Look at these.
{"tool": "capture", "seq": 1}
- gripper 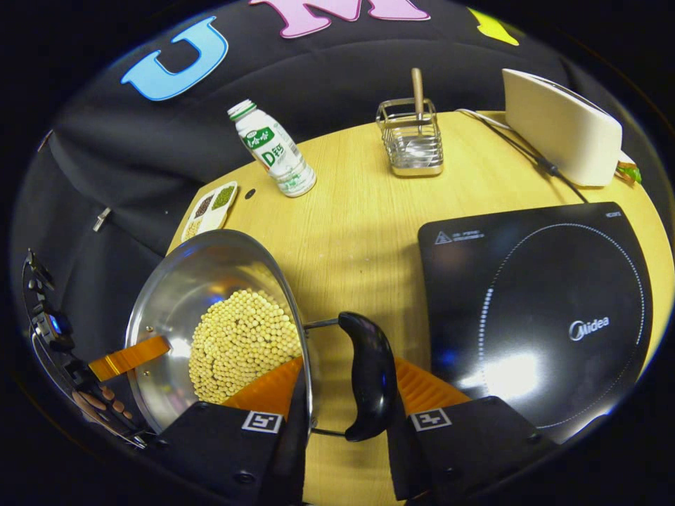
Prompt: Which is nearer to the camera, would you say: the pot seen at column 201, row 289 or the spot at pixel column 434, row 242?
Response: spot at pixel column 434, row 242

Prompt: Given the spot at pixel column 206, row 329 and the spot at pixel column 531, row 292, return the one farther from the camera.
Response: spot at pixel column 206, row 329

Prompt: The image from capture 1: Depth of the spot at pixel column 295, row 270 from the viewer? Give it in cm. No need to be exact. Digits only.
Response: 28

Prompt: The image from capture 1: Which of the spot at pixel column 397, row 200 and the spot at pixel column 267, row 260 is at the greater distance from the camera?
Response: spot at pixel column 397, row 200

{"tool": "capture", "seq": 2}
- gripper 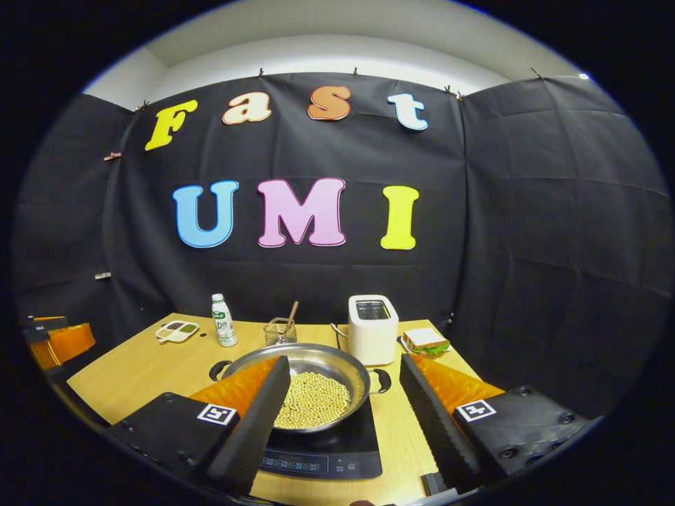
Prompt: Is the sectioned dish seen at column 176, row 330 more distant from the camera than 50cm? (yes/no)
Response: Yes

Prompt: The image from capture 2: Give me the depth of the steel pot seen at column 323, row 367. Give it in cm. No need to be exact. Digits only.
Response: 46

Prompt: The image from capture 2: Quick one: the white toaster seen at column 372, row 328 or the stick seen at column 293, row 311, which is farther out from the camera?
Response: stick

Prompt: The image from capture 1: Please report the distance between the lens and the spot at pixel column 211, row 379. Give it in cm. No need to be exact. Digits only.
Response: 18

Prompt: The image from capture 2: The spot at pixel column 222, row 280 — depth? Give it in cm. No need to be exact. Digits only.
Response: 93

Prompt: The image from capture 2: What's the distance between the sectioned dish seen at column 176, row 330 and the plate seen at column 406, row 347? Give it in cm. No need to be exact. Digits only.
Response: 84

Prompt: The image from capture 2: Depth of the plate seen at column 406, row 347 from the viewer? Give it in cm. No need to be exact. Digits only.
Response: 62

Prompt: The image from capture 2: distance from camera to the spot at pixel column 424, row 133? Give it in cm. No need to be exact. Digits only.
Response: 93

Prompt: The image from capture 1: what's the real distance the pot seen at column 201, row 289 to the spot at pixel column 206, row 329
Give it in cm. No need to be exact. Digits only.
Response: 5

